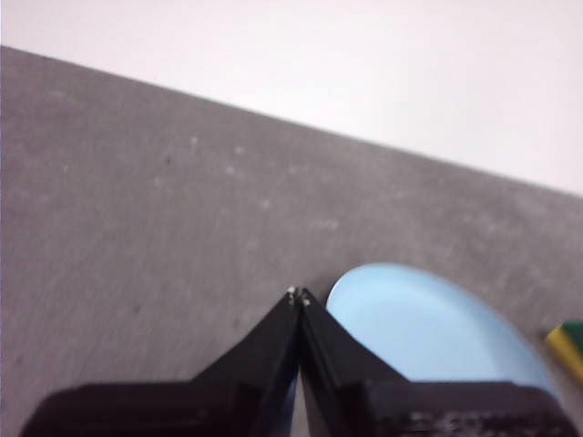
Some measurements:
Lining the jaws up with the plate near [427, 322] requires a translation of 12.2 centimetres to the right and 15.7 centimetres down.
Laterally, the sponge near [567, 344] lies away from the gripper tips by 26.3 centimetres to the right.
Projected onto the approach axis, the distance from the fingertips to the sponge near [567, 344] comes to 22.2 centimetres.
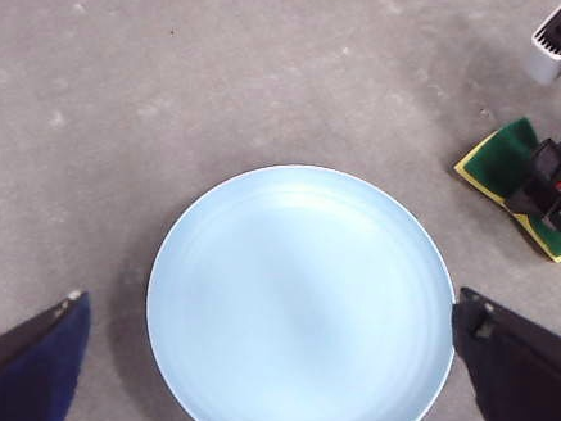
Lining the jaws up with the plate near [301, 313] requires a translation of 1.9 centimetres to the right and 14.3 centimetres down.
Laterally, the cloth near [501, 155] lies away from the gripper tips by 16.9 centimetres to the right.
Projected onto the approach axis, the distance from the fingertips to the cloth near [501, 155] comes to 30.0 centimetres.
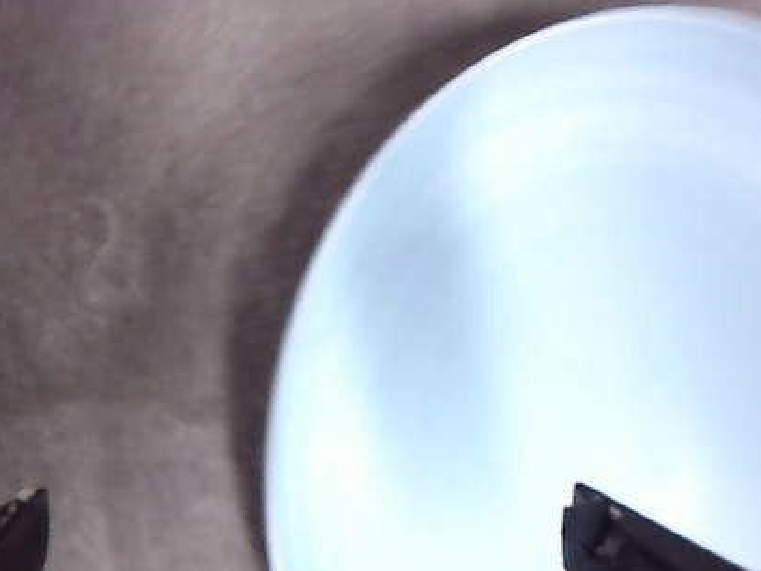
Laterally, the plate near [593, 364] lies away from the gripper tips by 6.8 centimetres to the right.
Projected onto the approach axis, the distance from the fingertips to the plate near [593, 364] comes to 7.4 centimetres.
